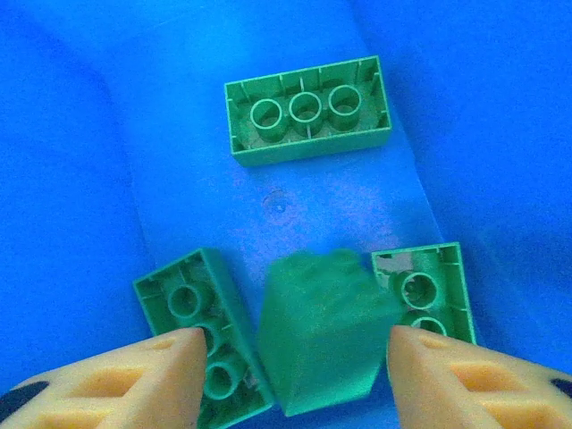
In photo terms, if a rope tied to the green lego at (424, 276) is pulled leftwards, does the green lego at (424, 276) move toward the centre or away from the centre?
toward the centre

Scanning the image like a line of English text, which would you come to first, the small green plastic brick at (326, 109) or the green lego at (424, 276)?
the small green plastic brick

